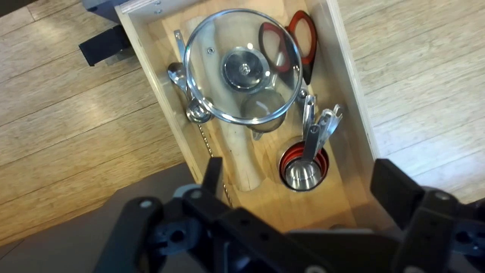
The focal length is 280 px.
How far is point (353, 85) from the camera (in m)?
0.384
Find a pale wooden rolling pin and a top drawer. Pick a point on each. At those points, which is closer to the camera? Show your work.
Pale wooden rolling pin: pixel (238, 142), depth ≈ 44.3 cm
Top drawer: pixel (337, 204), depth ≈ 52.4 cm
Compare the depths: 44.3 < 52.4
Closer to the camera: pale wooden rolling pin
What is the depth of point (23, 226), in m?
1.191
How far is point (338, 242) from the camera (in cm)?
9.2
